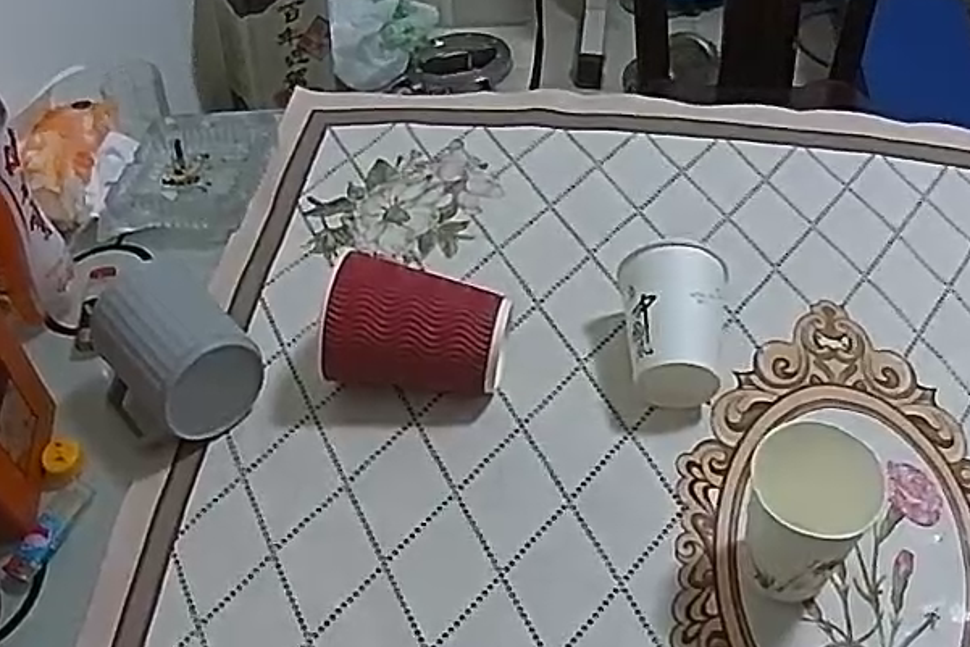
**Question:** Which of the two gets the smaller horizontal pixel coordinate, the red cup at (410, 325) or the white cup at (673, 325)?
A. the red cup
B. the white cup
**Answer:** A. the red cup

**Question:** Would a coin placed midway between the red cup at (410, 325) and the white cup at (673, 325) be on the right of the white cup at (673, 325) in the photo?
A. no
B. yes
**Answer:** A. no

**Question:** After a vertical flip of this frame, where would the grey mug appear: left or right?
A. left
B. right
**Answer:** A. left

